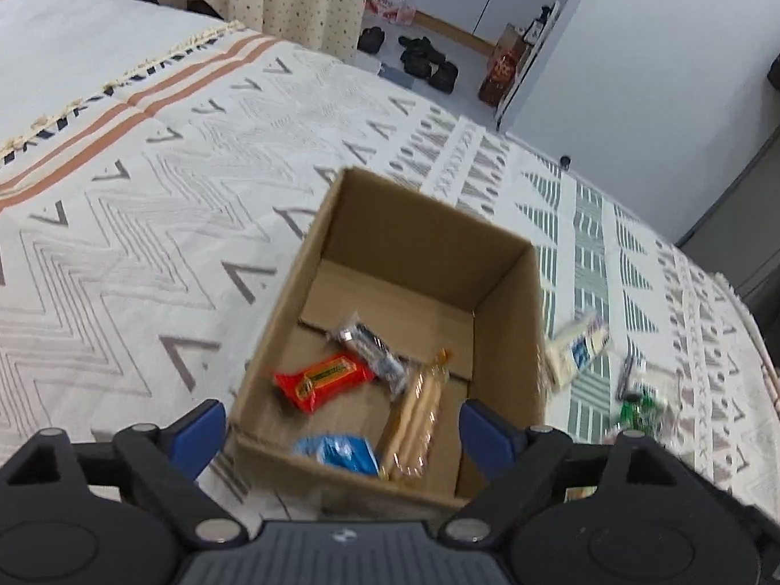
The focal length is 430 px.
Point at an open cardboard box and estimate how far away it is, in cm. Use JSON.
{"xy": [505, 277], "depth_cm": 31.5}
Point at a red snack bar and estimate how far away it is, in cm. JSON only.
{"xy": [322, 380], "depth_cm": 26.8}
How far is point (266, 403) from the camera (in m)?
0.263
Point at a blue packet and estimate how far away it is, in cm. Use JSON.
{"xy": [339, 451], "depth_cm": 23.5}
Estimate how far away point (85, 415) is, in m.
0.235
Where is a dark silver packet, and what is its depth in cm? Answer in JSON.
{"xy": [367, 348], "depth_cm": 28.9}
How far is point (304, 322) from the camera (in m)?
0.308
